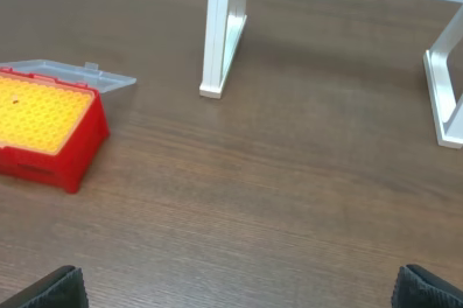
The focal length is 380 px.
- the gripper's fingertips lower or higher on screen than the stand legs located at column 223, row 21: lower
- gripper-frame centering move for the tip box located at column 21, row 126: 19.7 cm left / 6.5 cm down
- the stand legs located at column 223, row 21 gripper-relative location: 2.3 cm left / 0.5 cm up / 34.8 cm forward
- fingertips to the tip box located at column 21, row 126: 31.1 cm
